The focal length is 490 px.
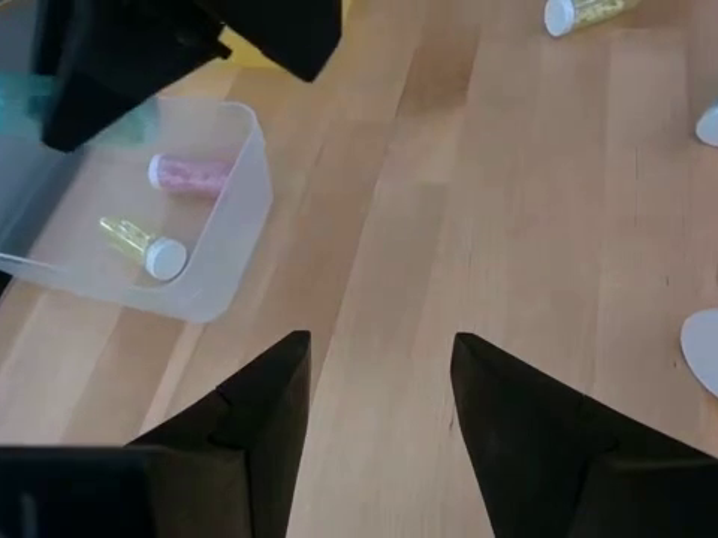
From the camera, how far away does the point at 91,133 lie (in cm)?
18.9

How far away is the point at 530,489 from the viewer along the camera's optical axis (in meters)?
0.07

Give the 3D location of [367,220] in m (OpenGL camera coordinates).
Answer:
(0.005, 0.032, -0.319)

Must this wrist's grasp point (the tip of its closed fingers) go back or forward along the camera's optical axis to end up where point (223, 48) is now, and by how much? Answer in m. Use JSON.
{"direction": "forward", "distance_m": 0.071}

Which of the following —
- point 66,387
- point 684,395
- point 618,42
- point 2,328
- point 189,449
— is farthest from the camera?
point 618,42

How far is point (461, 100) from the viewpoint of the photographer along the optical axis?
1.172 feet

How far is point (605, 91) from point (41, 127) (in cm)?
34.2

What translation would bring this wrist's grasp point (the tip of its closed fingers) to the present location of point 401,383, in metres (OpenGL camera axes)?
(0.018, -0.043, -0.157)

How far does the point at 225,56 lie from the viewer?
184 mm

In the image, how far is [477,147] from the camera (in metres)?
0.34

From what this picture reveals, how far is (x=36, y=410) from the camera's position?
285 millimetres

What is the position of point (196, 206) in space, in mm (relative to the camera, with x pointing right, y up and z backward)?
(-116, 44, -340)

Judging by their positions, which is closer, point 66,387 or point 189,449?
point 189,449

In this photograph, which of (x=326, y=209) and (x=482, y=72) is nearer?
(x=326, y=209)

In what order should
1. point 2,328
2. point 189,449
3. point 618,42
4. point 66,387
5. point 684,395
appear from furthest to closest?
1. point 618,42
2. point 2,328
3. point 66,387
4. point 684,395
5. point 189,449

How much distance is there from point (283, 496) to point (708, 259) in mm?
290

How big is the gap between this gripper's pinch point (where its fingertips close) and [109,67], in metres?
0.15

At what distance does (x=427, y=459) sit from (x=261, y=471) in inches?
7.89

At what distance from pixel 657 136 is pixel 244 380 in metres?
0.34

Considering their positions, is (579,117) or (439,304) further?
(579,117)

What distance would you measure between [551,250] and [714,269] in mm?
85

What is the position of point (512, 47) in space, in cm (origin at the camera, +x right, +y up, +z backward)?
(11.7, 17.0, -37.6)

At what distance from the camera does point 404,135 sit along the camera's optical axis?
1.145 feet

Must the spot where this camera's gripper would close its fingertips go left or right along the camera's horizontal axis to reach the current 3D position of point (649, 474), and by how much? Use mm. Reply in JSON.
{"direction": "right", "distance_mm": 23}

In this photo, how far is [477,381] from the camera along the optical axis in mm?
90

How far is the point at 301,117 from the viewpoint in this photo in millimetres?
371
